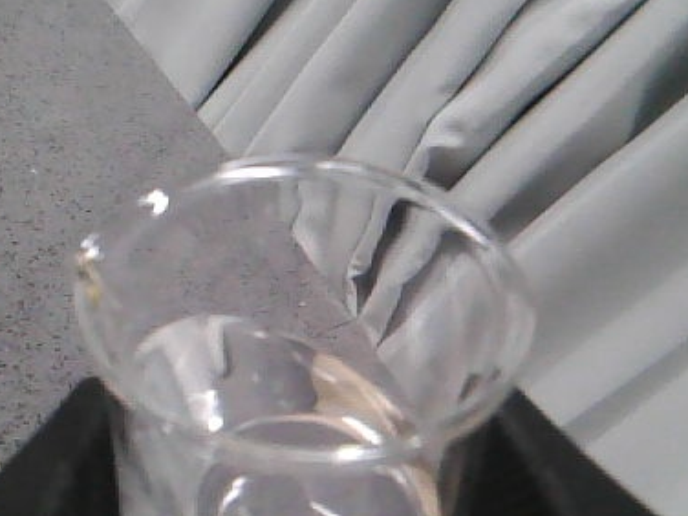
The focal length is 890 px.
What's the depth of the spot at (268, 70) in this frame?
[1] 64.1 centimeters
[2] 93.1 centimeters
1
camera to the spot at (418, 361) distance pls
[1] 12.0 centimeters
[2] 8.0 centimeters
1
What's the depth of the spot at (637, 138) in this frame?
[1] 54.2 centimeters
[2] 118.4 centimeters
1
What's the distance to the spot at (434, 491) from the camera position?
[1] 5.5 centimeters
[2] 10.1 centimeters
2
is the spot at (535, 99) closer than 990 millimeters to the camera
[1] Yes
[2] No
1
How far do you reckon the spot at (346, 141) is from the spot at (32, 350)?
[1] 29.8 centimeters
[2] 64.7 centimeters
1
